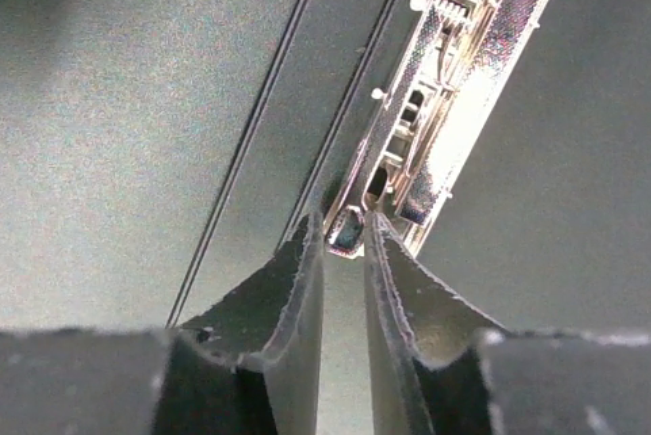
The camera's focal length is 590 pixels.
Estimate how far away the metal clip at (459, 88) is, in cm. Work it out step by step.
True span ≈ 2.7 cm
Endpoints: (400, 60), (493, 105)
Span in pixels = sqrt((493 - 400)^2 + (105 - 60)^2) = 103 px
Distance = focal length * true span / span in pixels = 590 * 2.7 / 103 = 15.5 cm
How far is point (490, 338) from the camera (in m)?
0.034
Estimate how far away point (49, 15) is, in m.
0.143
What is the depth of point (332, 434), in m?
0.181
